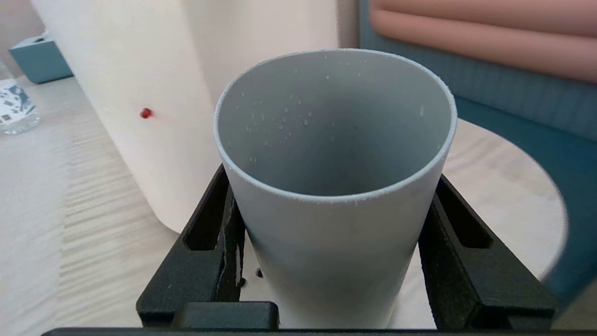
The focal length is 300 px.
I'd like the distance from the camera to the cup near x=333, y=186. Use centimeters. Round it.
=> approximately 15 cm
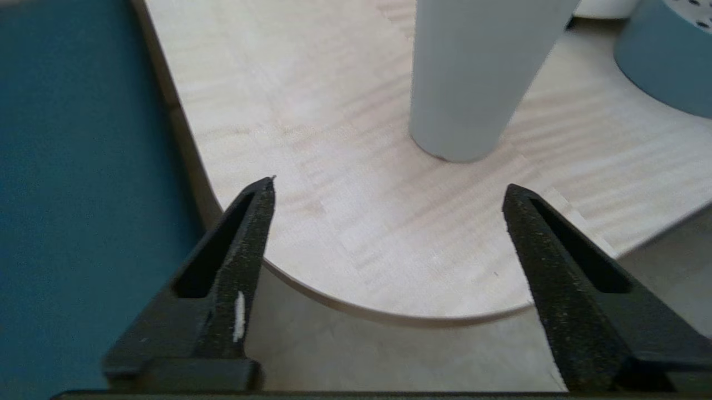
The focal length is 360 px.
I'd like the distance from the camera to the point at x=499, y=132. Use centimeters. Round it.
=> approximately 21 cm
